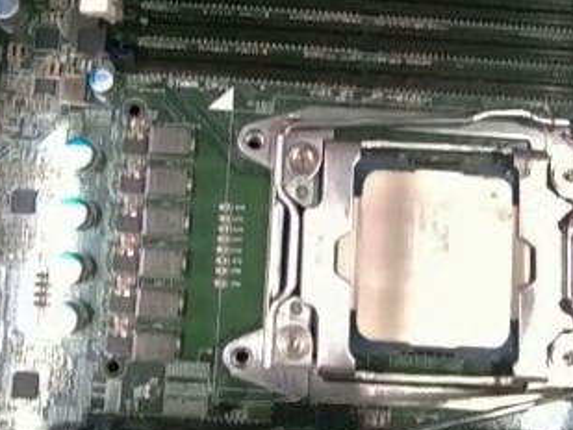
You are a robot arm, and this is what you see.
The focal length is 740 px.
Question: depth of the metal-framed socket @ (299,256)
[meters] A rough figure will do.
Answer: ~0.19 meters.

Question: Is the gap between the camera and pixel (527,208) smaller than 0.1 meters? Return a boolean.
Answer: False

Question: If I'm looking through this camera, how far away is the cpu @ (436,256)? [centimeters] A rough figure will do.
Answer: ~19 centimeters.

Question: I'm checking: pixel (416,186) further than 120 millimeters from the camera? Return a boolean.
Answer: True

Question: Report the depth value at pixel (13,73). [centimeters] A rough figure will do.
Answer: ~19 centimeters.

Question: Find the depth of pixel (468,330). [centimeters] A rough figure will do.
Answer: ~19 centimeters.

